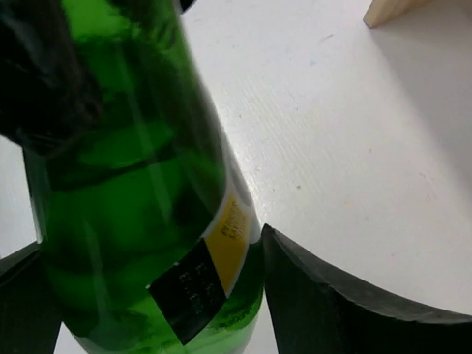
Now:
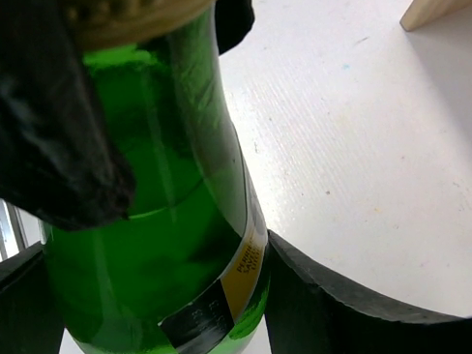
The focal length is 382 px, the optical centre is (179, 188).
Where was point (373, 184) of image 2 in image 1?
[343, 177]
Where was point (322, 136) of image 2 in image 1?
[291, 132]
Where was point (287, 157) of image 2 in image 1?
[258, 153]
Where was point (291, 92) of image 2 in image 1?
[260, 89]
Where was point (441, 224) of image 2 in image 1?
[409, 215]
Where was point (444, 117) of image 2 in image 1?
[408, 110]
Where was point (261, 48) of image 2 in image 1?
[230, 47]
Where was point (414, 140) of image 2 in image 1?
[380, 133]
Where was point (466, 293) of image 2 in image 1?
[435, 281]
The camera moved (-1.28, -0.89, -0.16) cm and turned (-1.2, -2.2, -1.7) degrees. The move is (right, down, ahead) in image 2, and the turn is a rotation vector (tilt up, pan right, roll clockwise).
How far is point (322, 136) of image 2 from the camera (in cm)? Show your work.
Same point in image 1: (291, 132)
Lens distortion: small
Without the rotation = (291, 132) rotated by (1.2, 2.2, 1.7) degrees = (309, 127)
Shift in x = 309 - 322 = -13 px
Pixels from centre = 309 - 179 = 130 px
Depth = (focal length × move right - pixels from centre × move ahead) / shift = (382 × (-1.28) - 130 × (-0.16)) / (-13) = (-488.96 - (-20.8)) / (-13) = -468.16 / (-13) = 36.0 cm
